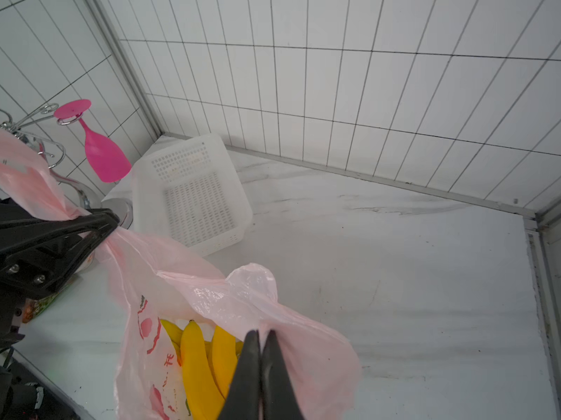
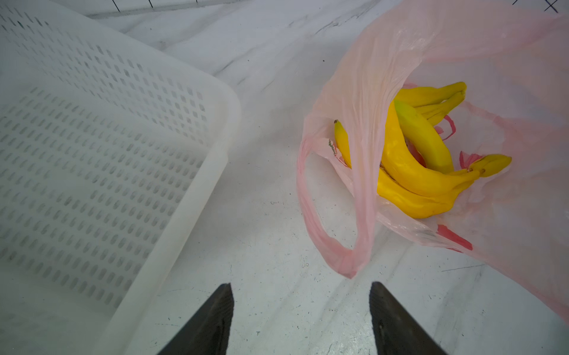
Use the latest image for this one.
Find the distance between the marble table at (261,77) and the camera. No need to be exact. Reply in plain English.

32cm from the camera.

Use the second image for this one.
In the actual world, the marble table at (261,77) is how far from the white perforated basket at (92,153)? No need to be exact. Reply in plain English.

24cm

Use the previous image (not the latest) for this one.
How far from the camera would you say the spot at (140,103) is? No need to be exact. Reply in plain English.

The depth is 83cm.

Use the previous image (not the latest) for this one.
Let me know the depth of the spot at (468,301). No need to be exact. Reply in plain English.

Close to 50cm.

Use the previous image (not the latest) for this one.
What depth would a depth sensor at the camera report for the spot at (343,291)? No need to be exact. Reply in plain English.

52cm, roughly.

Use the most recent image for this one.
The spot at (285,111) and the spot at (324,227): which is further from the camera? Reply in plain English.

The spot at (285,111) lies farther out.

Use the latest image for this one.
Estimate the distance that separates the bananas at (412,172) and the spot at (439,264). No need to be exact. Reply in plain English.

13cm or so.

